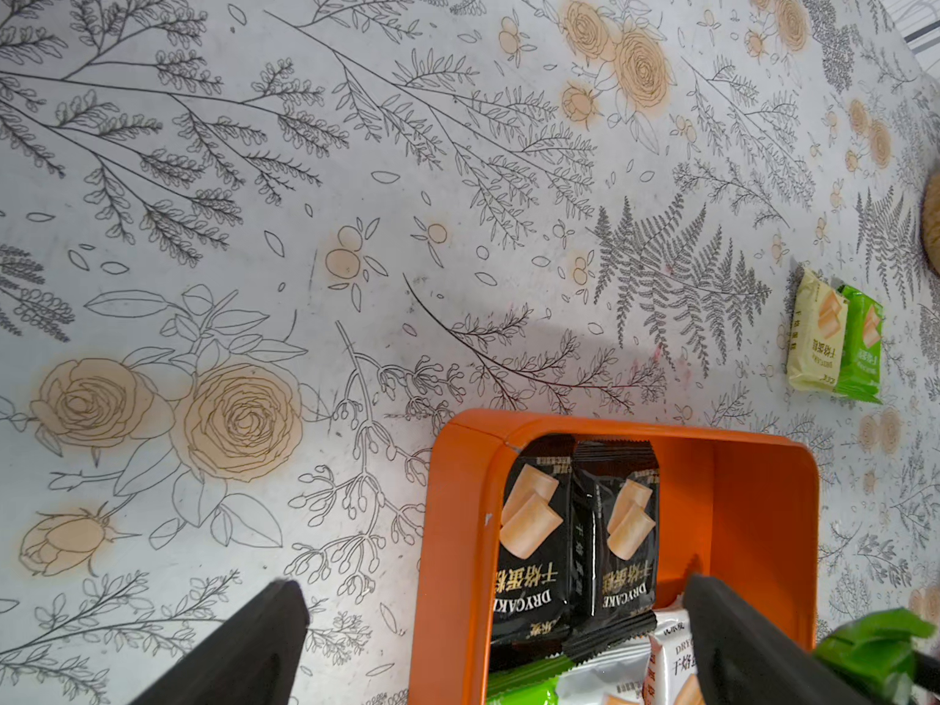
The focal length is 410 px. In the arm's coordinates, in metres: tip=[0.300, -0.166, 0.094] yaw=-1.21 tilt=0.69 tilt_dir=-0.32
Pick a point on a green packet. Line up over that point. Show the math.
Green packet: pixel (859, 343)
Going straight down, the gripper lands at: (390, 502)
Offset right in the picture ≈ 0.353 m
Offset up in the picture ≈ 0.073 m
Picture right, in the arm's axes = (cos(yaw), sin(yaw)) = (cos(-1.21), sin(-1.21)) = (0.353, -0.936)
Picture up, in the arm's axes = (-sin(yaw), cos(yaw)) = (0.936, 0.353)
Move = offset right · picture right + offset up · picture up = 0.353 · (0.353, -0.936) + 0.073 · (0.936, 0.353) = (0.193, -0.305) m
New position = tip + move = (0.300, -0.166) + (0.193, -0.305) = (0.493, -0.471) m
Length of the move = √(0.193² + (-0.305)²) = 0.361 m
Already lined up (within 0.02 m)? 0.361 ≥ 0.02, so no
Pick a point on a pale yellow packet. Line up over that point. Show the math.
Pale yellow packet: pixel (816, 334)
Going straight down, the gripper lands at: (390, 502)
Offset right in the picture ≈ 0.297 m
Offset up in the picture ≈ 0.077 m
Picture right, in the arm's axes = (cos(yaw), sin(yaw)) = (cos(-1.21), sin(-1.21)) = (0.353, -0.936)
Picture up, in the arm's axes = (-sin(yaw), cos(yaw)) = (0.936, 0.353)
Move = offset right · picture right + offset up · picture up = 0.297 · (0.353, -0.936) + 0.077 · (0.936, 0.353) = (0.177, -0.251) m
New position = tip + move = (0.300, -0.166) + (0.177, -0.251) = (0.477, -0.417) m
Length of the move = √(0.177² + (-0.251)²) = 0.307 m
Already lined up (within 0.02 m)? 0.307 ≥ 0.02, so no
